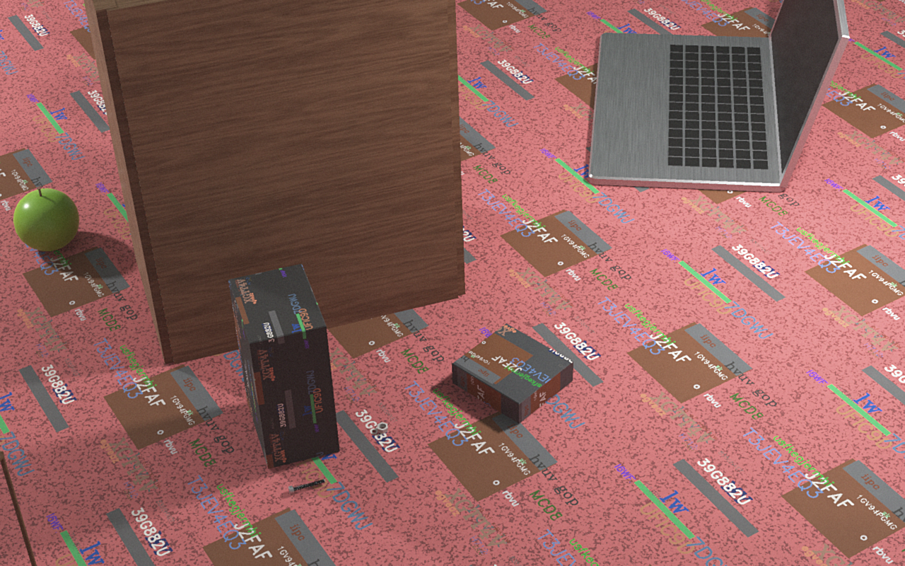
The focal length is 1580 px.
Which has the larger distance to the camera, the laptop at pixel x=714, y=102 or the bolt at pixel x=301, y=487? the laptop
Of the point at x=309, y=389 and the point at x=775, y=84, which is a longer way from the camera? the point at x=775, y=84
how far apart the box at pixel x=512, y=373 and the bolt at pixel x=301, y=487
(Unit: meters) about 0.23 metres
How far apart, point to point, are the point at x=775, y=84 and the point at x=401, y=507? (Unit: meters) about 0.78 metres
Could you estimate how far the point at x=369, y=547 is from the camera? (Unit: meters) about 1.37 metres
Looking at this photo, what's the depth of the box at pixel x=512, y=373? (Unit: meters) about 1.50 metres
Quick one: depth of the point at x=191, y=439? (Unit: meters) about 1.48 metres
